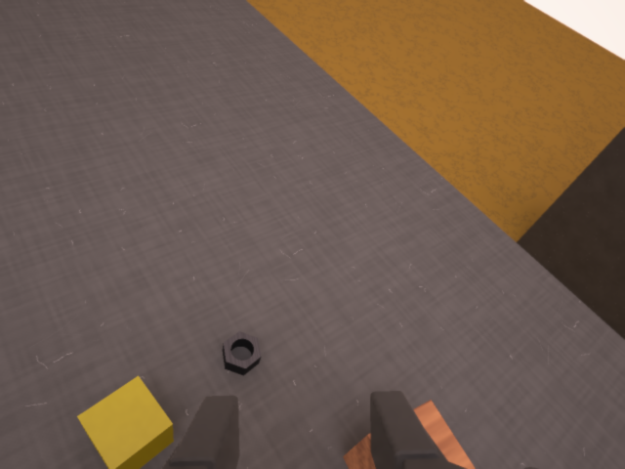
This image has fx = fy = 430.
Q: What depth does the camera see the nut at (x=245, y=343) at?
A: Looks like 242 mm.
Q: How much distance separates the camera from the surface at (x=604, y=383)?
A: The depth is 289 mm.
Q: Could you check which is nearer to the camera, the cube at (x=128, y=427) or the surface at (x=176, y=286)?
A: The cube at (x=128, y=427) sits closer.
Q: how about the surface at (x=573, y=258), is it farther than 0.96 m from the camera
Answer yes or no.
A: Yes
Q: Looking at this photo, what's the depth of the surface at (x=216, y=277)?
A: Somewhere near 272 mm.
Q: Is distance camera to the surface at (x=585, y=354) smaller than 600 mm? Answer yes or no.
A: Yes
